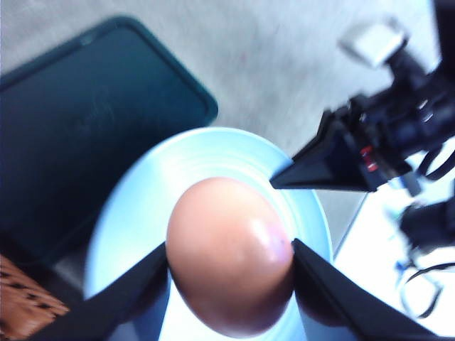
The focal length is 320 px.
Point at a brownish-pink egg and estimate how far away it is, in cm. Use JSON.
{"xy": [229, 252], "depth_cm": 10.0}
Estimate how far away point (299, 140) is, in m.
0.423
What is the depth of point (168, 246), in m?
0.109
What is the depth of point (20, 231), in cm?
26.9
